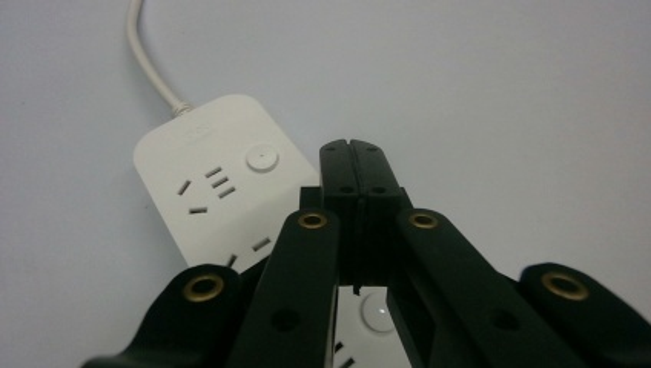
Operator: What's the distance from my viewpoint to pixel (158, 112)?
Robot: 20.8 cm.
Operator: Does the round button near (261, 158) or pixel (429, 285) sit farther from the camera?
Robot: Probably the round button near (261, 158).
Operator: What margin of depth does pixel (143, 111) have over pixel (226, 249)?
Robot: 7.3 cm, approximately.
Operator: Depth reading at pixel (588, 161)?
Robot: Depth: 19.7 cm.
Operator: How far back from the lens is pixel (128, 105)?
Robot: That's 21.0 cm.
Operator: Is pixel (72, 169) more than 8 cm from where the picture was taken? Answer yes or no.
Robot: yes
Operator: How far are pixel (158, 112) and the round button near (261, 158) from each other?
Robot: They're about 9.8 cm apart.
